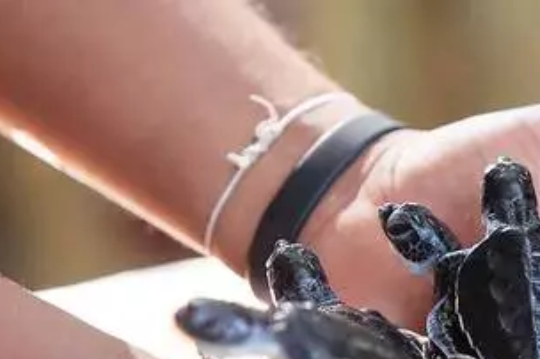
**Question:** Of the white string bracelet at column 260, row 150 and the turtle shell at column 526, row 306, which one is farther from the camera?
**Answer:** white string bracelet

